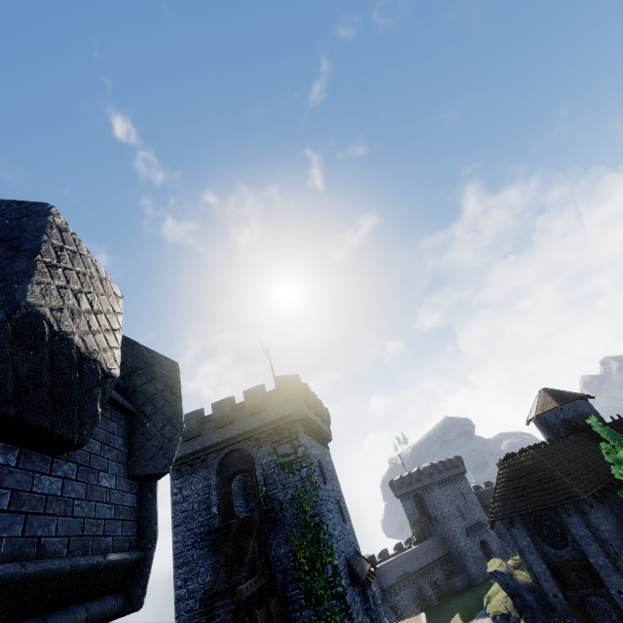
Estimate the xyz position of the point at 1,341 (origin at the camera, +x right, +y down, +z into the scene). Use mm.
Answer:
(-2026, 194, 2035)

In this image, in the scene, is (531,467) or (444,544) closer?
(531,467)

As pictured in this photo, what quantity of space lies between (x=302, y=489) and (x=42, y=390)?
1995cm

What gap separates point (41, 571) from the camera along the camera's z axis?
91.4 inches

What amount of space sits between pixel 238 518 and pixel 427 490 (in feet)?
166

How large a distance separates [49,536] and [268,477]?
19.7 metres

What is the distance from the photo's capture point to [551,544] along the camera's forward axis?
20.7 metres

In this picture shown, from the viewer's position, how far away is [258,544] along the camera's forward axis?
18.4m

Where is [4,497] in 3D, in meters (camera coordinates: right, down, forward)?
(-2.21, 1.34, 2.24)

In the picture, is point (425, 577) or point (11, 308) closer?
point (11, 308)

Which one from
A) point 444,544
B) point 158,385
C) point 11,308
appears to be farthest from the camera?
point 444,544

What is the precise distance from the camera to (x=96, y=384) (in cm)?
293

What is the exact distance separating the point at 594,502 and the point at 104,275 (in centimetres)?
2931

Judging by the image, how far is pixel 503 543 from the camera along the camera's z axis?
5531 centimetres

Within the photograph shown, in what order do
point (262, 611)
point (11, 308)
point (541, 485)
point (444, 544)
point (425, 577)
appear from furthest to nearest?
point (444, 544) > point (425, 577) > point (541, 485) > point (262, 611) > point (11, 308)

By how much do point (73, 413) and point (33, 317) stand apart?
36.7 inches

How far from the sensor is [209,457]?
2175 cm

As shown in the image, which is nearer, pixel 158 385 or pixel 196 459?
pixel 158 385

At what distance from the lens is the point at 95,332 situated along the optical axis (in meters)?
3.00

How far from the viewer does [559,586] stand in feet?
65.7

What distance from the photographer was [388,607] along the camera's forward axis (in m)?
42.4

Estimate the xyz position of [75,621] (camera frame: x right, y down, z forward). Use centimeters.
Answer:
(-203, 267, 268)

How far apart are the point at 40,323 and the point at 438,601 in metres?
64.3
